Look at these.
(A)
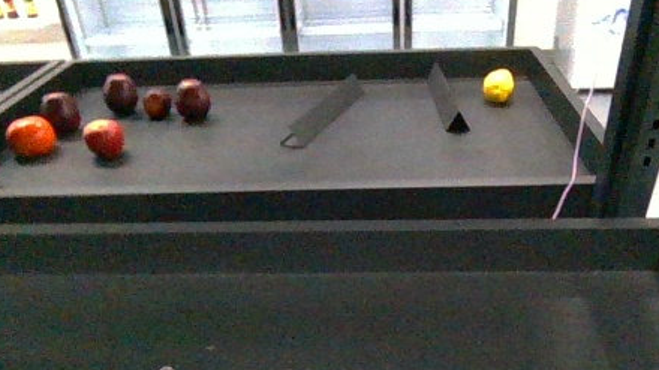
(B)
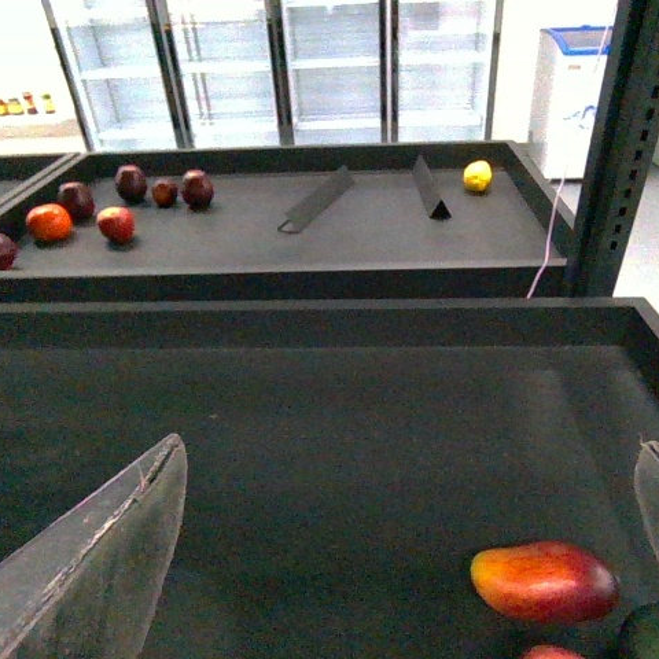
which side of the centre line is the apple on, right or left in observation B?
left
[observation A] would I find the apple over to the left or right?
left
